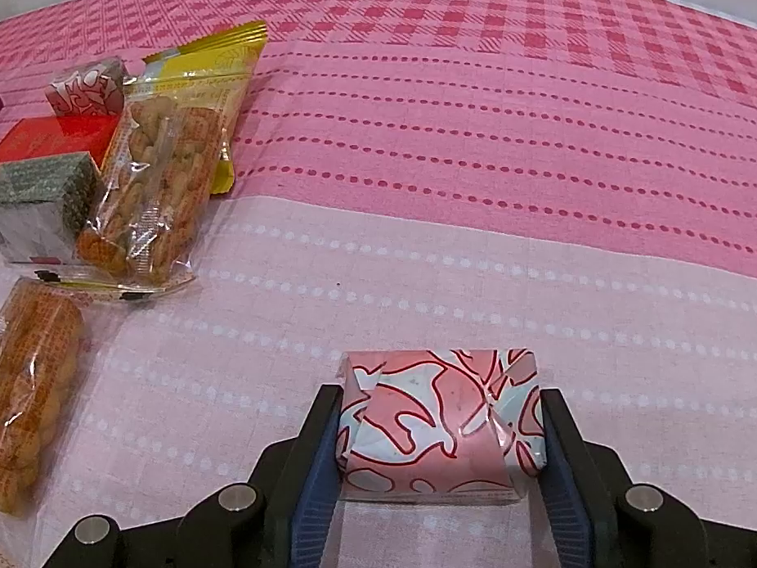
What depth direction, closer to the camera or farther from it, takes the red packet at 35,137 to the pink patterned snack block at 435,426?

closer

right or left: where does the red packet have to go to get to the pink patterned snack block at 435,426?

right

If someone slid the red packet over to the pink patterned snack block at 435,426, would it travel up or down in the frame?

down

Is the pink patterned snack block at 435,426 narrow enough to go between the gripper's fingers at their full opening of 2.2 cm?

no

